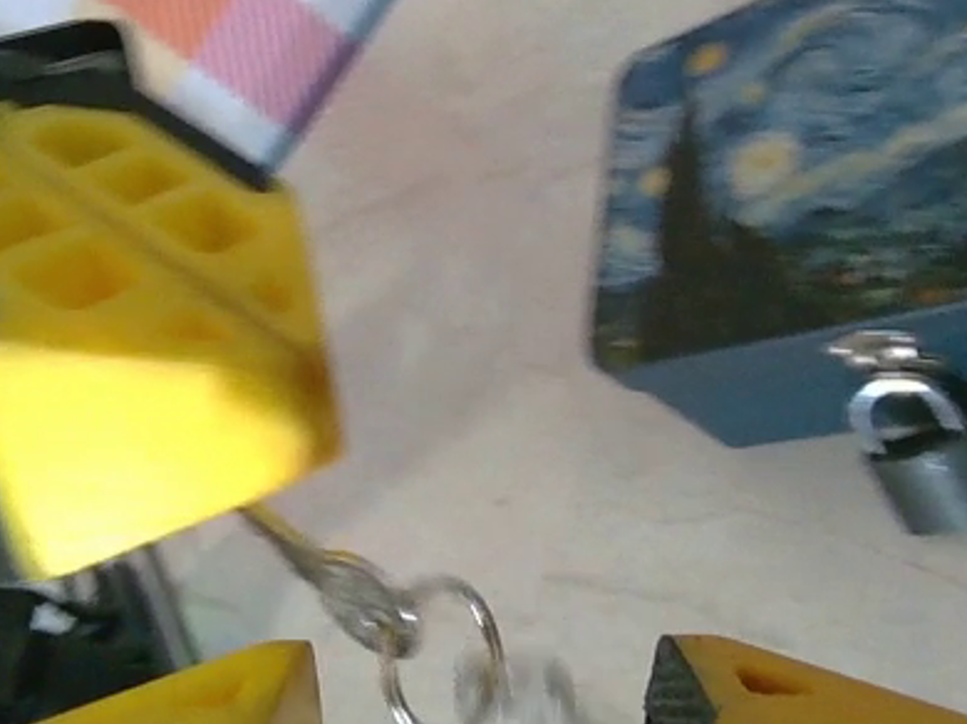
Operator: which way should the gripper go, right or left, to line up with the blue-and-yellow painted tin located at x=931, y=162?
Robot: right
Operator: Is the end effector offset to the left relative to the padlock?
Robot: yes
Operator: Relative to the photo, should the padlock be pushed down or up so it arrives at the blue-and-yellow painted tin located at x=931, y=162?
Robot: up
